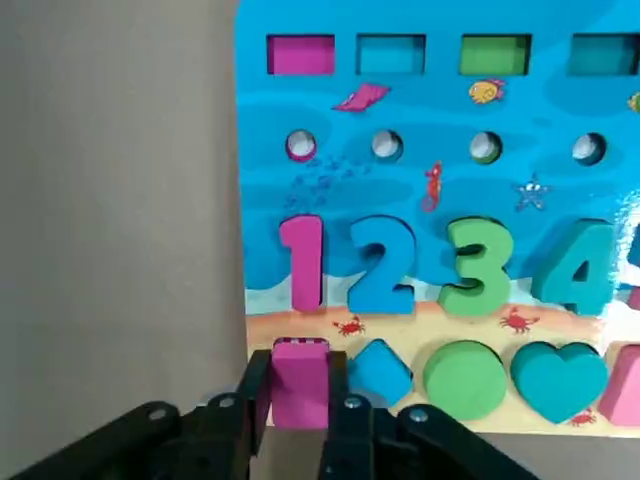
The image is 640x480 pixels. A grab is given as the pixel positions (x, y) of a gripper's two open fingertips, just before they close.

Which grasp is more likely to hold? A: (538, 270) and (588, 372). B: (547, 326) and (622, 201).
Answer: B

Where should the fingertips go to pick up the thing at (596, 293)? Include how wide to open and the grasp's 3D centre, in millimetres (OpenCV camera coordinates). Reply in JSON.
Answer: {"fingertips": [[558, 212], [607, 321]], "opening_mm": 51, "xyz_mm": [103, 9, 152]}

